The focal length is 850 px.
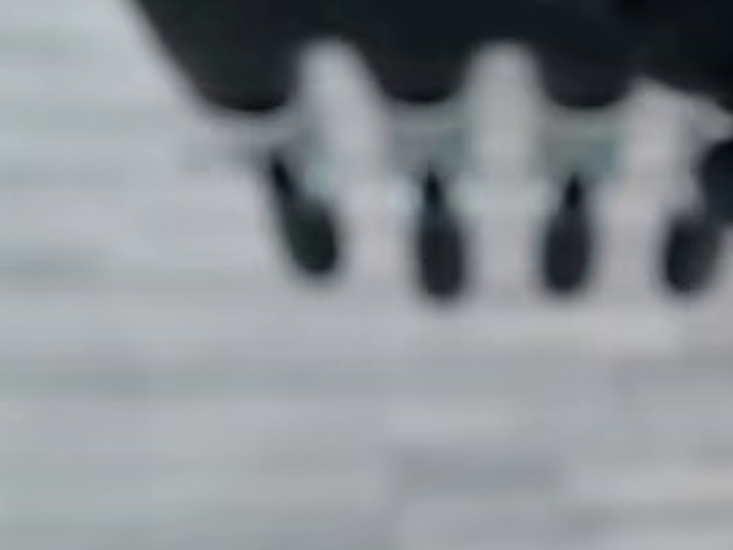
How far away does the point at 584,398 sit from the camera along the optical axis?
2.025 feet

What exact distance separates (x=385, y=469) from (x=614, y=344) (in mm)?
200

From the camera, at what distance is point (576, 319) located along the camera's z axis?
642 millimetres

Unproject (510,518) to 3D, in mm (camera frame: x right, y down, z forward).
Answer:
(99, 171, 580)

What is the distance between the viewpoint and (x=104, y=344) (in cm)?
62.8

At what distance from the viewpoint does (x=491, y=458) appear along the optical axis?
59.8 centimetres

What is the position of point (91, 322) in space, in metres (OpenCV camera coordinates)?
(-0.183, 0.037, 0.635)

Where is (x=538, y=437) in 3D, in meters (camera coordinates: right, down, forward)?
(0.123, 0.116, 0.605)

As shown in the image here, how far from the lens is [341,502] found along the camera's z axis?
0.585 meters

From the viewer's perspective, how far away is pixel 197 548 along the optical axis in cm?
56.9

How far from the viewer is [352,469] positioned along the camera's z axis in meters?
0.595

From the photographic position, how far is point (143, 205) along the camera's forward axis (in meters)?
0.670

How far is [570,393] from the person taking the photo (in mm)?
619
